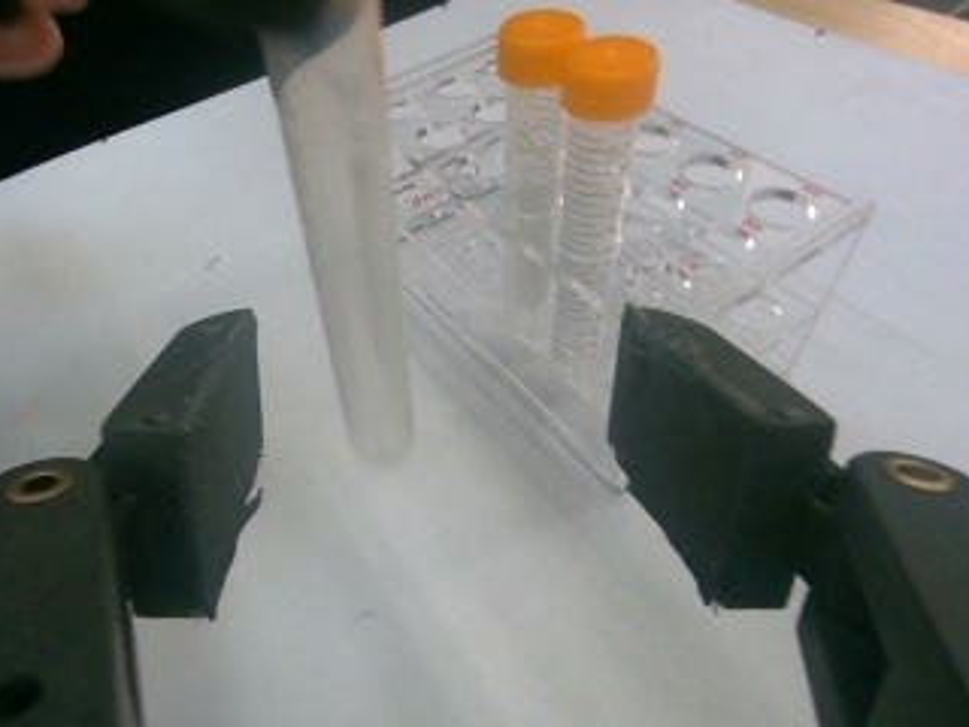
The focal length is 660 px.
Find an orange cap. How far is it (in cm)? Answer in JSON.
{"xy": [540, 37], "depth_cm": 15.1}
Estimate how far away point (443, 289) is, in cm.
27.1
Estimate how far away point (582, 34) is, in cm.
15.3
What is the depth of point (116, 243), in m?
0.323
